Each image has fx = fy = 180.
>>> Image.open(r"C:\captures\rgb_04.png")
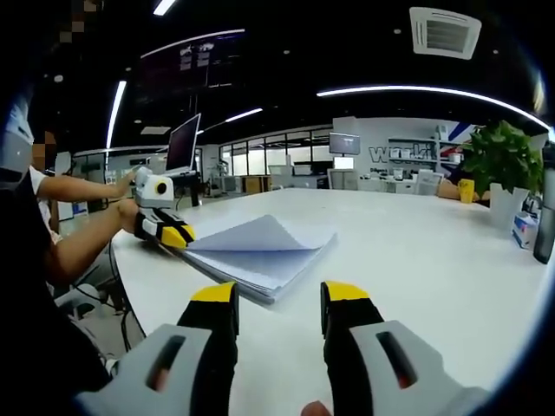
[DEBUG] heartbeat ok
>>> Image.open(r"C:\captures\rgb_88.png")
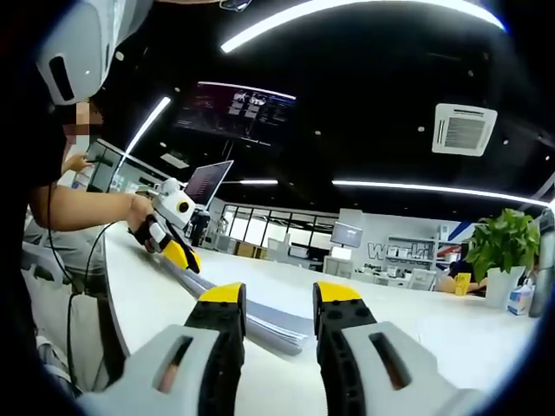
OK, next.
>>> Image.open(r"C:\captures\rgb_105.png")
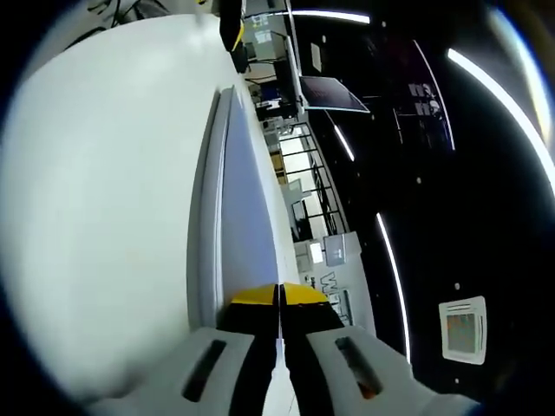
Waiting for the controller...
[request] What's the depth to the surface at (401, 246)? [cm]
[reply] 293.3cm.
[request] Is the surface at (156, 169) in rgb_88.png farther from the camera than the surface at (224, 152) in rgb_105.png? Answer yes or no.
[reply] Yes.
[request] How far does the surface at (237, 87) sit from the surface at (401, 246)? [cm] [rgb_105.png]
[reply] 378.0cm.
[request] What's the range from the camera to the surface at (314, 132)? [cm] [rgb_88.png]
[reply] 265.0cm.
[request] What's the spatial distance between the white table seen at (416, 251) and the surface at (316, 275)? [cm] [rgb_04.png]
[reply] 19.0cm.
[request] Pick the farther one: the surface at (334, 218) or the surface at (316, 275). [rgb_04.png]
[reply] The surface at (334, 218).
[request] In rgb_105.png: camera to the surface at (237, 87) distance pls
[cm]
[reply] 31.4cm.
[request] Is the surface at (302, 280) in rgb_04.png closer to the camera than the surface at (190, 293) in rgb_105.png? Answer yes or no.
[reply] No.
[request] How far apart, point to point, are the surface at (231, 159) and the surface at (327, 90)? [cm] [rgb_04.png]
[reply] 358.7cm.
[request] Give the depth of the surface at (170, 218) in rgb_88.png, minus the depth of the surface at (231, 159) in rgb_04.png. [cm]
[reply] -524.0cm.
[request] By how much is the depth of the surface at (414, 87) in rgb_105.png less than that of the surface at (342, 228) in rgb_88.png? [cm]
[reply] 260.9cm.
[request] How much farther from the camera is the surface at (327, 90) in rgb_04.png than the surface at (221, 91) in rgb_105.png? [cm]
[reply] 289.7cm.
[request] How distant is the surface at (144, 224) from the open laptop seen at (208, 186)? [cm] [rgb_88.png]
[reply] 47.6cm.
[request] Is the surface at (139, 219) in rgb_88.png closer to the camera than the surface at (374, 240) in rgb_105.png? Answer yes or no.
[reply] Yes.
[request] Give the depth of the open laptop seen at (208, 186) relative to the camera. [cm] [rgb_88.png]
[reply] 73.3cm.
